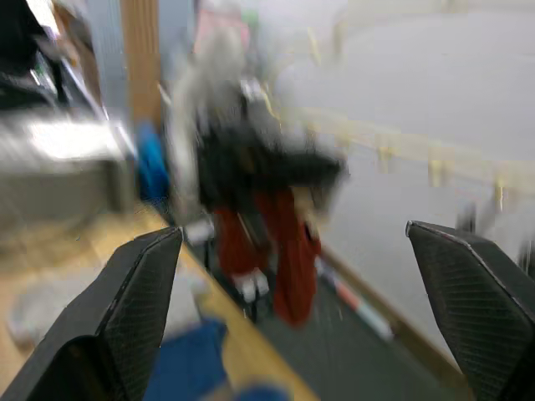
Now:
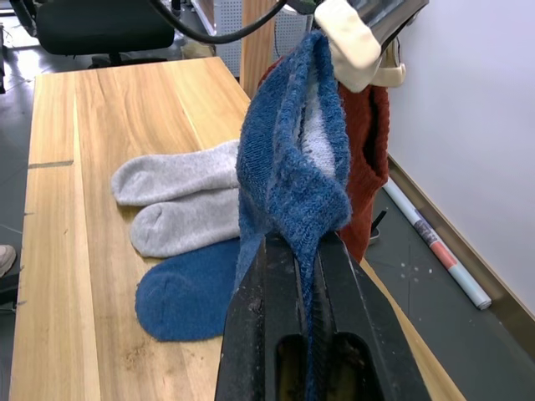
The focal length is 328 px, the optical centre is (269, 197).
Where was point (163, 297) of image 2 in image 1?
out of view
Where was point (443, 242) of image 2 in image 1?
[346, 286]
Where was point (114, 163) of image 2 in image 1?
[5, 295]
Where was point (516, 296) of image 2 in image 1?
[410, 323]
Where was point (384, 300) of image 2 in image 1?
on the gripper
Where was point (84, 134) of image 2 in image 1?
out of view
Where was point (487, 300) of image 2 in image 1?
[391, 332]
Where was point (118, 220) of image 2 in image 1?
[14, 361]
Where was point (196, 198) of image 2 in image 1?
hidden
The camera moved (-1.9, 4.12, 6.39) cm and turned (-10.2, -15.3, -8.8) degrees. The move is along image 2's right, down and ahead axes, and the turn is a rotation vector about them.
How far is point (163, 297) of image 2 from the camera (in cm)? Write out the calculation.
In image 1: out of view, so can't triangulate
Depth by eye ≈ 26.2 cm
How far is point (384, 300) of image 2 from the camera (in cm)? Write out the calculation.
In image 1: it moves with the camera, so can't triangulate
Depth by eye ≈ 6.7 cm
